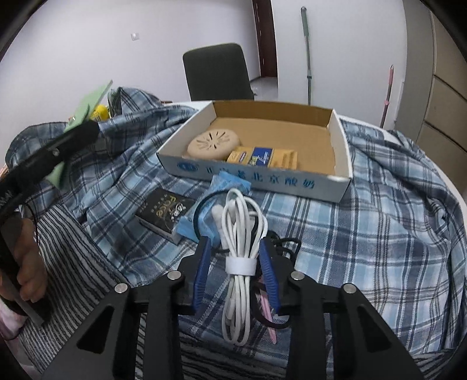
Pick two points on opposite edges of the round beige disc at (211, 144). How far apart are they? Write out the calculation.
True size ≈ 8.0 cm
Edge pixels: (188, 144), (240, 144)
Apparent size = 240 - 188 = 52 px
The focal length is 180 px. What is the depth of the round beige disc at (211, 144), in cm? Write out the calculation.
Depth = focal length × true size / apparent size = 180 × 8.0 / 52 = 27.7 cm
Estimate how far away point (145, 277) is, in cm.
14.6
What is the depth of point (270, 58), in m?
2.968
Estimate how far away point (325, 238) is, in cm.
15.8
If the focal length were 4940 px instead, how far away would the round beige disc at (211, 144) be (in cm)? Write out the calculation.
Depth = focal length × true size / apparent size = 4940 × 8.0 / 52 = 760.0 cm
